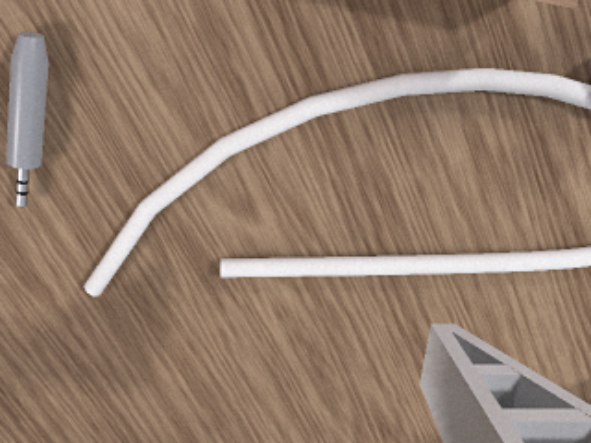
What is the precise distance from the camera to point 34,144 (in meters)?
0.182

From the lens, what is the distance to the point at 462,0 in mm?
185

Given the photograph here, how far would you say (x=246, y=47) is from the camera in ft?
0.605

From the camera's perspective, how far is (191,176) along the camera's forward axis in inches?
7.60

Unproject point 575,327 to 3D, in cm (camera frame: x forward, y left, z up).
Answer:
(23.4, -8.7, -3.4)

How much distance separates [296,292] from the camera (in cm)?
22.0

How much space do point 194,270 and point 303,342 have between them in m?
0.045

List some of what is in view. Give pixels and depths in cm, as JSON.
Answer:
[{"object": "plug", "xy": [26, 109], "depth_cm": 17.6}]

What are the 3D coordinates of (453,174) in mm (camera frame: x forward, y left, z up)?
(206, -44, 13)

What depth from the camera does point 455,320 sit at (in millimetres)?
229

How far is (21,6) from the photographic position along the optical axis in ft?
0.569

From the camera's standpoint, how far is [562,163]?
8.18 inches
